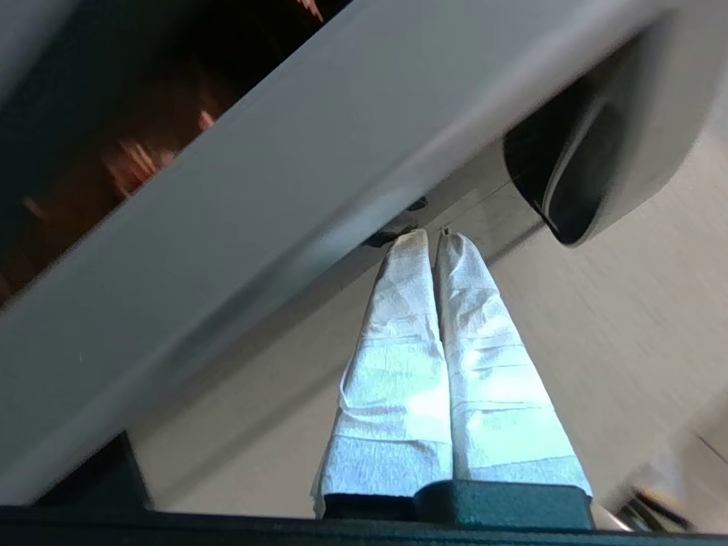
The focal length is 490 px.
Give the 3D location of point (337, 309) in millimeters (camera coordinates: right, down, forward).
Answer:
(-21, 28, 384)

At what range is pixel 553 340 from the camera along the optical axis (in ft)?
1.071

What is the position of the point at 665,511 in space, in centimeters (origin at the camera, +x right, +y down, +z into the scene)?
(19.7, 15.6, 30.7)

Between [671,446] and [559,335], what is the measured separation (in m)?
0.099

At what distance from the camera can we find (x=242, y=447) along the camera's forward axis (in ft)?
1.330

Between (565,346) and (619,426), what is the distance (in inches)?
2.43

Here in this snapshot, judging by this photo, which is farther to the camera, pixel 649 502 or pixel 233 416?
pixel 233 416

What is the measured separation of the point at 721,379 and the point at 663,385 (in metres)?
0.034

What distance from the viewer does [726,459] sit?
29.8 cm

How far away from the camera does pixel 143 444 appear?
42.7 cm

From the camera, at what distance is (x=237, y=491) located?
403 millimetres

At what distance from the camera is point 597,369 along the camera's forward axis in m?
0.318

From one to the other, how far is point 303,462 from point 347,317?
122 millimetres

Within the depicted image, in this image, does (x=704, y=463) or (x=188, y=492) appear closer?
(x=704, y=463)

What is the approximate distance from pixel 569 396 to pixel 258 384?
0.240 meters

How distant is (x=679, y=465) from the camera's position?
0.304 metres

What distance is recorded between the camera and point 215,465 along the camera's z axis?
0.410 metres

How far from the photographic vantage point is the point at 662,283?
1.014ft

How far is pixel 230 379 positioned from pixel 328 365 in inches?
3.41

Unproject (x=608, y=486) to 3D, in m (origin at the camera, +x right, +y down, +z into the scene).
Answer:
(0.162, 0.141, 0.314)
